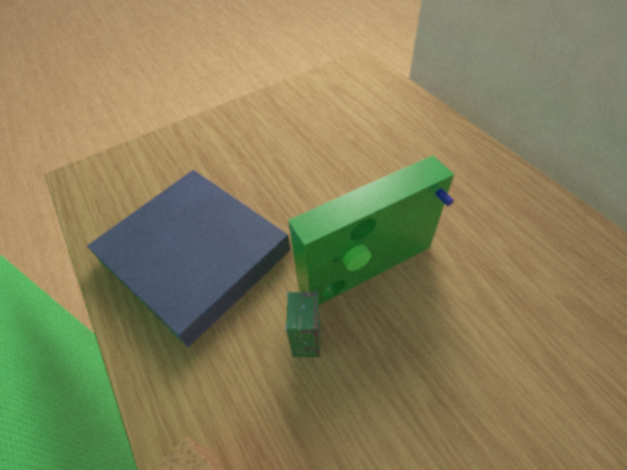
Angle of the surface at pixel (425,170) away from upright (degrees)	90
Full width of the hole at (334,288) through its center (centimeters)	3.4
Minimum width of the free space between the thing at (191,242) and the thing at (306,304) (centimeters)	8.0
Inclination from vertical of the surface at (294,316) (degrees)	90
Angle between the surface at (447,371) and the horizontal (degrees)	0
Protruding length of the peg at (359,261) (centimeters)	1.1
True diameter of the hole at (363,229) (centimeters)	3.5
